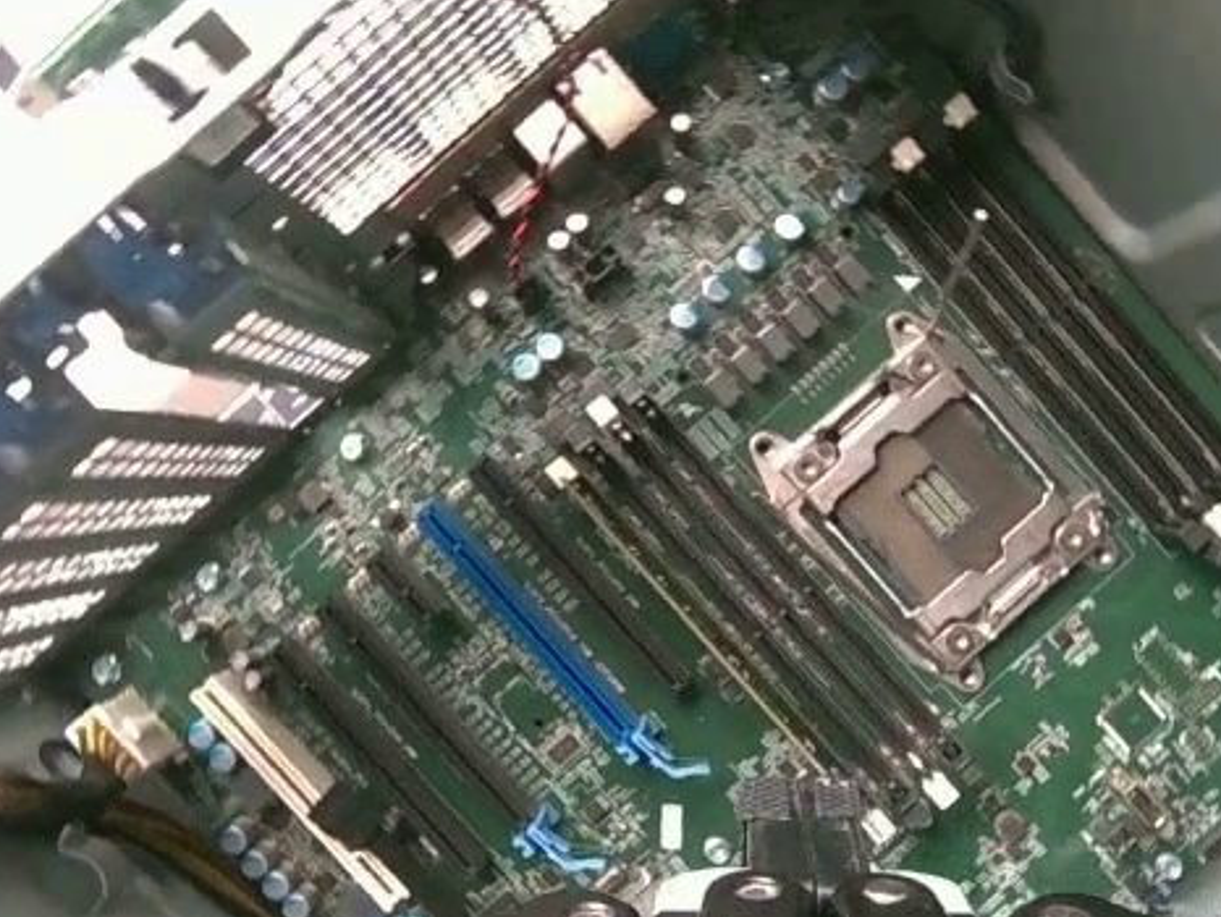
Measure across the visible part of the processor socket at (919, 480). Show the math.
Actual size: about 8.5 cm
Edges: (844, 398), (1034, 604)
Size in the image = sqrt((1034 - 844)^2 + (604 - 398)^2) = 280 px
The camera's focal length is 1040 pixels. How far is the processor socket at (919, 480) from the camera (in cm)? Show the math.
Depth = focal length * actual size / size in the image = 1040 * 8.5 / 280 = 31.6 cm
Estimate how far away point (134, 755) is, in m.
0.288
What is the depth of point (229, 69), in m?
0.162
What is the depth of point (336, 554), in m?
0.312
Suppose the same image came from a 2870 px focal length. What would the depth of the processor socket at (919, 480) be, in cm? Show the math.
Depth = focal length * actual size / size in the image = 2870 * 8.5 / 280 = 87.1 cm
